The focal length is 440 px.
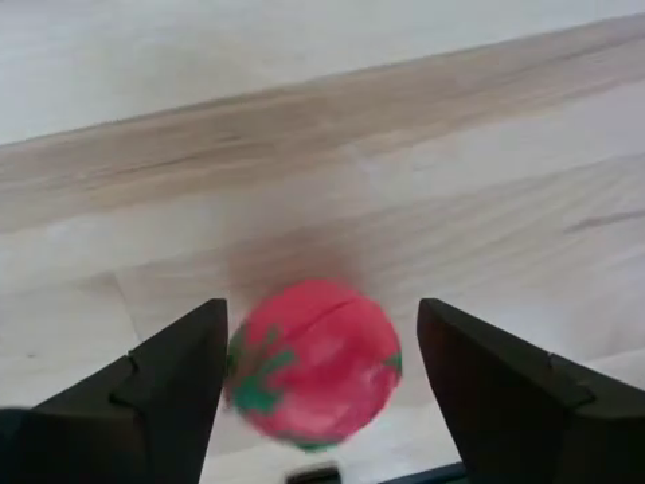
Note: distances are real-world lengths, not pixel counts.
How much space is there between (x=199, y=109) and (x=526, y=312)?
0.149m

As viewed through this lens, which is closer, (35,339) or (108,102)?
(108,102)

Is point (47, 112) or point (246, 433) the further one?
point (246, 433)

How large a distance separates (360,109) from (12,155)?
10.5cm

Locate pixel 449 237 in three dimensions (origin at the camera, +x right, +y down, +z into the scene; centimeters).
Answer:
(4.6, -0.2, 16.2)

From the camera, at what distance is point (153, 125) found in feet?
0.412

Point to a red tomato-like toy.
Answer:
(313, 363)

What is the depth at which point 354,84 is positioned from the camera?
134mm

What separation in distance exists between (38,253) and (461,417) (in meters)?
0.130

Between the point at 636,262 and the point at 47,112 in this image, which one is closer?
the point at 47,112

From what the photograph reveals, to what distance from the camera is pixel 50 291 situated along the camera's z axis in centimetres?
13.7

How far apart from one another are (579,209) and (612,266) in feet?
0.111

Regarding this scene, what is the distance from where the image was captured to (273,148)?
0.136 metres

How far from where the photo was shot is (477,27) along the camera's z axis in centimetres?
13.6

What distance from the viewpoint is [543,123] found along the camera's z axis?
0.503ft

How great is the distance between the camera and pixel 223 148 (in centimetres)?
13.3

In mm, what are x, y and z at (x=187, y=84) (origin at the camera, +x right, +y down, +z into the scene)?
(-39, -46, 123)

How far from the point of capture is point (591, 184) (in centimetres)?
16.7
